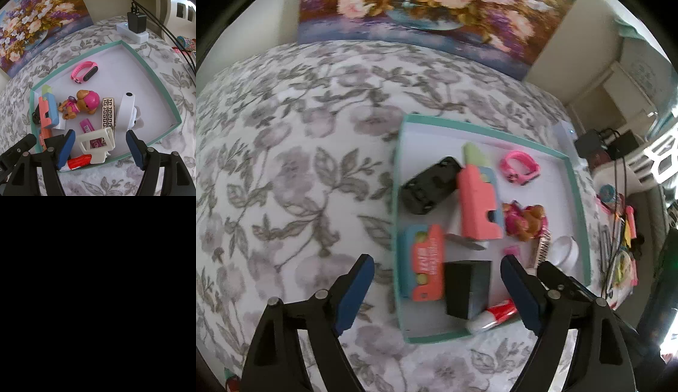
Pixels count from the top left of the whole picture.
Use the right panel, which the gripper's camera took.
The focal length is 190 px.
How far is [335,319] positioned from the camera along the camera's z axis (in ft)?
0.169

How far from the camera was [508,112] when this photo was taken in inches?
11.52

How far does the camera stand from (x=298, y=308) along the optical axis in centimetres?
5.2

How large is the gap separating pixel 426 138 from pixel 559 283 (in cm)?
21.0

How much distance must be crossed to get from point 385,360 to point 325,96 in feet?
1.116

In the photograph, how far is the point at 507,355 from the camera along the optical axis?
6.57 inches

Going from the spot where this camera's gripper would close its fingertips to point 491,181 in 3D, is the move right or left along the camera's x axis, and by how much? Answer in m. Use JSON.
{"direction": "right", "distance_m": 0.053}

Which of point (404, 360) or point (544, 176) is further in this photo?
point (544, 176)

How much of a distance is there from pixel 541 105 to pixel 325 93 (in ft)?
1.523

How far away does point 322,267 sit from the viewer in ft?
0.486

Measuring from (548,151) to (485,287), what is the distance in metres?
0.242

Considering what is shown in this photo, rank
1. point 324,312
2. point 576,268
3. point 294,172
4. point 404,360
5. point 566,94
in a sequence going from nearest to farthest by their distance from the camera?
point 324,312
point 404,360
point 294,172
point 576,268
point 566,94

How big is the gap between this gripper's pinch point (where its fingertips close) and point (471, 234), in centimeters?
3.7

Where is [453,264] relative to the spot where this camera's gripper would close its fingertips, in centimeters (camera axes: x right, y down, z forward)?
(1.5, 1.4, 2.3)

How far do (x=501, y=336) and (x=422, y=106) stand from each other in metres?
0.320

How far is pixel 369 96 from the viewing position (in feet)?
0.710

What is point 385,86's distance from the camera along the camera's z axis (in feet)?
0.754

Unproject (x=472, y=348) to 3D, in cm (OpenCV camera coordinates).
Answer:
(4.0, 16.0, 16.1)

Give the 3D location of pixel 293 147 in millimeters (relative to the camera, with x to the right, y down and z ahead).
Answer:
(-174, -73, 168)

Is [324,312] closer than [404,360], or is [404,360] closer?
[324,312]

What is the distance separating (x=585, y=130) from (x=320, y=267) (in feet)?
2.337

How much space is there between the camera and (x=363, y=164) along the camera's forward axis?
0.189 metres

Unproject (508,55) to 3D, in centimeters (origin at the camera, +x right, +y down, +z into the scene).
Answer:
(17.1, -35.8, 30.3)

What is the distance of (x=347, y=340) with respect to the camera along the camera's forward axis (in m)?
0.132

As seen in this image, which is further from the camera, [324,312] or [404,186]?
[404,186]

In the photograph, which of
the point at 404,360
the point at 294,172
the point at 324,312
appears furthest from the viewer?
the point at 294,172

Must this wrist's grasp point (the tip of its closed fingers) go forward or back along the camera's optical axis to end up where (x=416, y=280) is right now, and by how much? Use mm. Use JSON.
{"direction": "forward", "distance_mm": 21}
